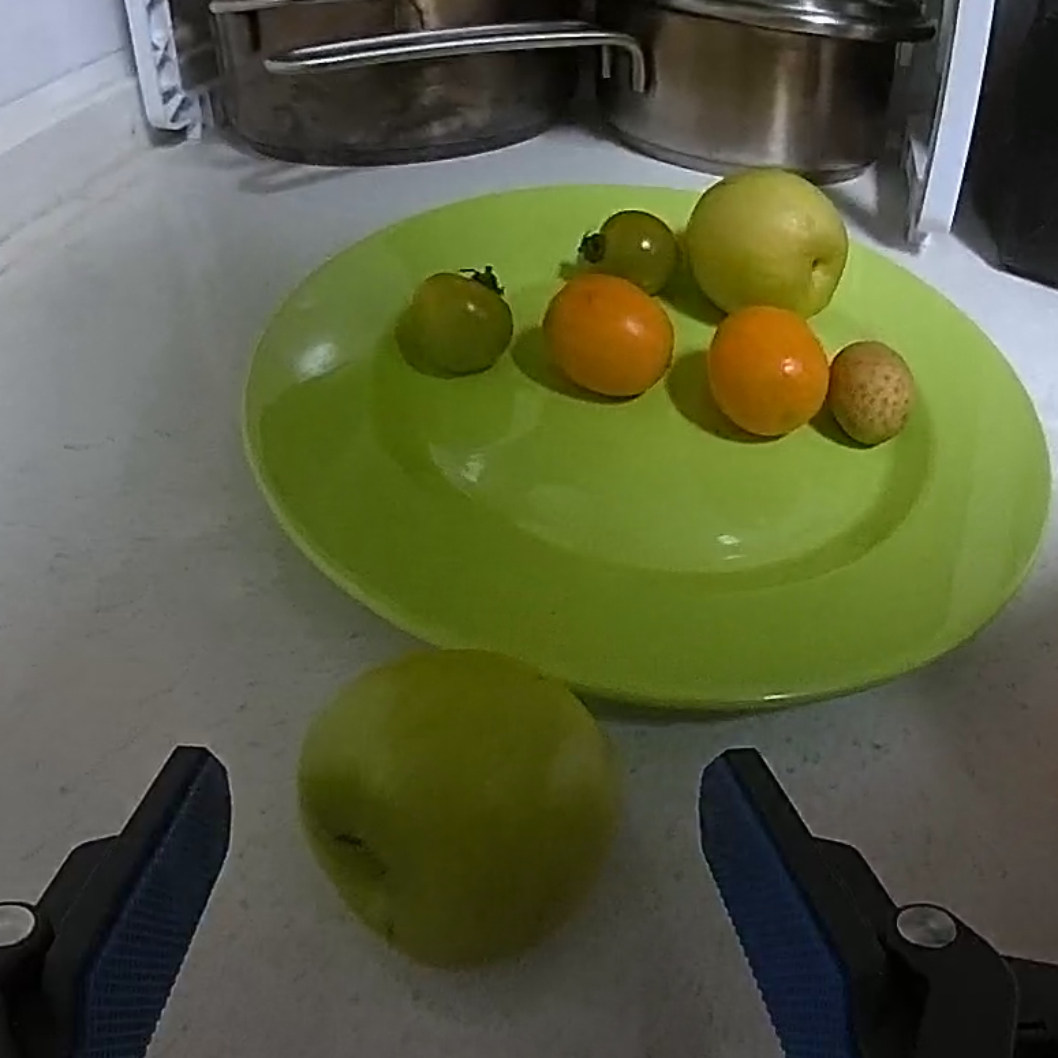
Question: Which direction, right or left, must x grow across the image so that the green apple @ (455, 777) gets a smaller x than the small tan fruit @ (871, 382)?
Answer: right

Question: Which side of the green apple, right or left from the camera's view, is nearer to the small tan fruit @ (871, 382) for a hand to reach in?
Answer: right

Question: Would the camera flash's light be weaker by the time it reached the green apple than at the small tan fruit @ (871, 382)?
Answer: no

